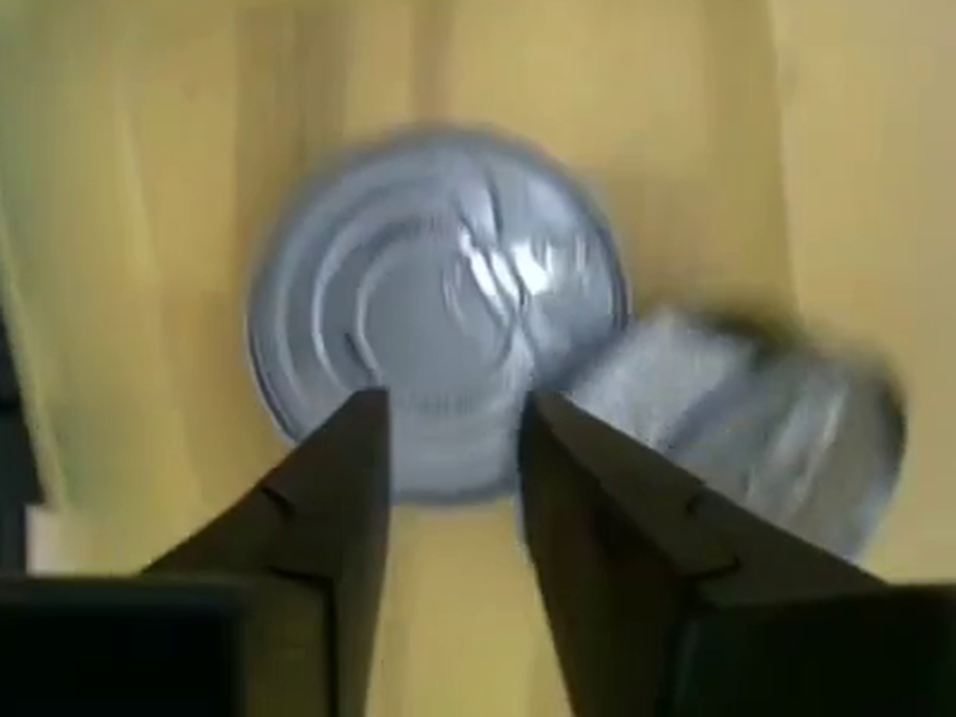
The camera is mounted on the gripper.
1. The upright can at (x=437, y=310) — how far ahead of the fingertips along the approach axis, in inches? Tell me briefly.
Roughly 2 inches ahead of the tips.
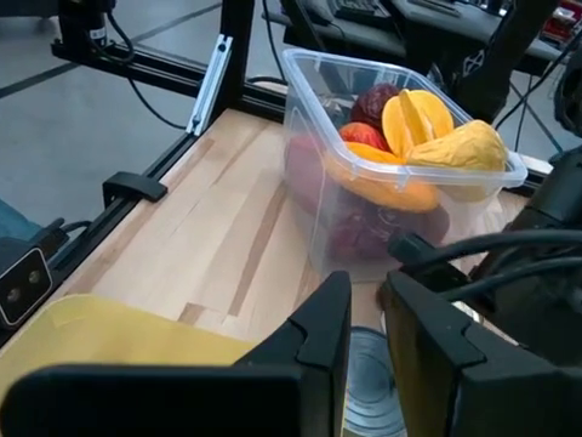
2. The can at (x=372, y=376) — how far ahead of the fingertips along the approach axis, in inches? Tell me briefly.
Roughly 5 inches ahead of the tips.
